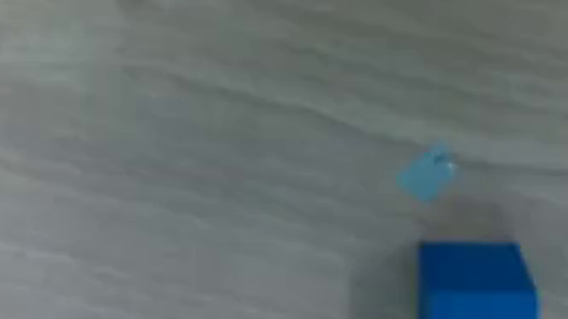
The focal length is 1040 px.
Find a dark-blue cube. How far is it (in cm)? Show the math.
Pixel: (476, 299)
Endpoints: (419, 313), (537, 313)
Span in pixels = 537 − 419 = 118 px
Real span ≈ 2.8 cm
Depth = focal length × real span ÷ span in pixels = 1040 × 2.8 ÷ 118 = 24.7 cm
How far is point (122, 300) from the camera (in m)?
0.285
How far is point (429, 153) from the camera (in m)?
0.266
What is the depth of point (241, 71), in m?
0.264
